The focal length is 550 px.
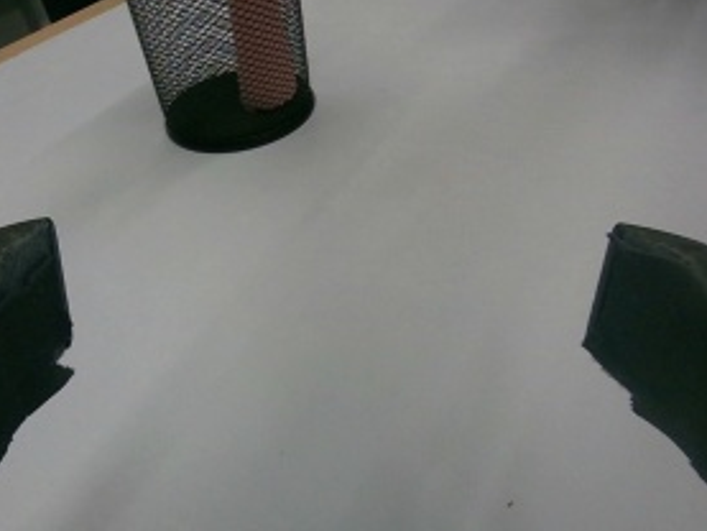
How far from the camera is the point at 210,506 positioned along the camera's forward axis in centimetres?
14.1

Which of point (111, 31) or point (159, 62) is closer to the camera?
point (159, 62)

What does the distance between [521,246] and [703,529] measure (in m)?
0.102

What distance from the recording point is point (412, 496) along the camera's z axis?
0.142 m

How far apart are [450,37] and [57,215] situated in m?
0.255

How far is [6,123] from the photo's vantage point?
0.322 meters

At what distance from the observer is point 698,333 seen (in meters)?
0.074

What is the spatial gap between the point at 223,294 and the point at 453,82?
18.6 cm

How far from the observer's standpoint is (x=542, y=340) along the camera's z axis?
177 mm

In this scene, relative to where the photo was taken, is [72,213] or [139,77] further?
[139,77]

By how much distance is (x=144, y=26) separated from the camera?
0.792 ft

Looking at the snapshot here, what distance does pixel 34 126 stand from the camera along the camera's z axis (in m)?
0.315

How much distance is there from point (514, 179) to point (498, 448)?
12.6 cm

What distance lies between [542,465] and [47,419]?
0.472 feet

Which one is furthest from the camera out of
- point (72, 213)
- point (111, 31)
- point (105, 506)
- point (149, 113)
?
point (111, 31)

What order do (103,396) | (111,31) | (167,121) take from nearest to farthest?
1. (103,396)
2. (167,121)
3. (111,31)

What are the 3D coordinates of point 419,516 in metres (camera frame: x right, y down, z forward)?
(0.016, 0.061, 0.138)

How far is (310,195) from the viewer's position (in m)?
0.242

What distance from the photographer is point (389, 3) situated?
408mm

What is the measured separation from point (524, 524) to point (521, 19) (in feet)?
1.060

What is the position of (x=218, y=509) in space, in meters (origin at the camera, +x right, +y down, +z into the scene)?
(-0.035, 0.064, 0.140)

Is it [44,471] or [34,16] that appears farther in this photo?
[34,16]

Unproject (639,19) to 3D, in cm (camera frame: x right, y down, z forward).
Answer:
(16.9, -14.7, 35.1)
